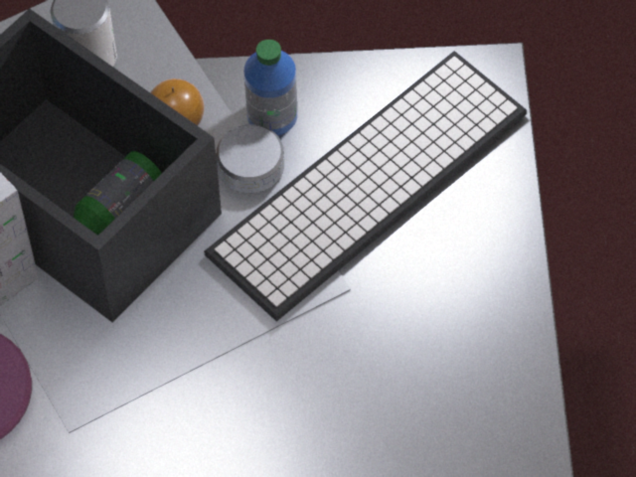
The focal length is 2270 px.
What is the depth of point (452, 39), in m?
3.716
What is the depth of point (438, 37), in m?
3.718
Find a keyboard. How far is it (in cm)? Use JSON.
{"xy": [364, 185], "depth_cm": 281.1}
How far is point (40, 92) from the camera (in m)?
2.881
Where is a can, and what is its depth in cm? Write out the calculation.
Location: (249, 158)
Endpoints: (216, 162), (283, 155)
Apparent span = √((283 − 216)² + (162 − 155)²) = 67 px
Actual span ≈ 8.4 cm
Depth = focal length × actual span / apparent span = 2270 × 8.4 / 67 = 284.6 cm
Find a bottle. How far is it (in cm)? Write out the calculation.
Location: (270, 88)
Endpoints: (244, 89), (296, 86)
Apparent span = √((296 − 244)² + (89 − 86)²) = 52 px
Actual span ≈ 6.4 cm
Depth = focal length × actual span / apparent span = 2270 × 6.4 / 52 = 279.4 cm
